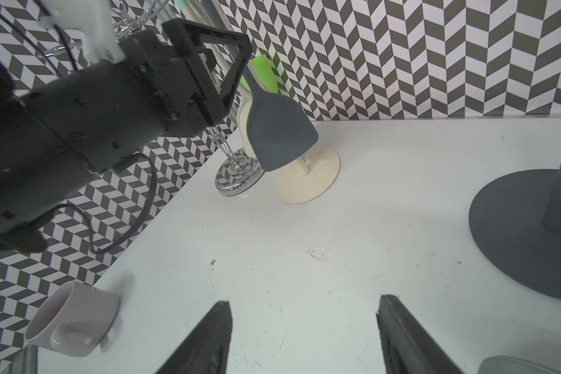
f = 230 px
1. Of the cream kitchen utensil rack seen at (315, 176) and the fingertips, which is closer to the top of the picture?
The cream kitchen utensil rack seen at (315, 176) is closer to the top edge than the fingertips.
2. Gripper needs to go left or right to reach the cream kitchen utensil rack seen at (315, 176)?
Pretty sure it's right.
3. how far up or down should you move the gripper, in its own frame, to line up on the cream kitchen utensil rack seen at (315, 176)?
The gripper should go 11.3 centimetres down.
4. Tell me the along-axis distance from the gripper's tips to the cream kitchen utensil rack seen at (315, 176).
Around 32.1 centimetres to go.
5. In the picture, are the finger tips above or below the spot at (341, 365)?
In the picture, the finger tips are above the spot at (341, 365).
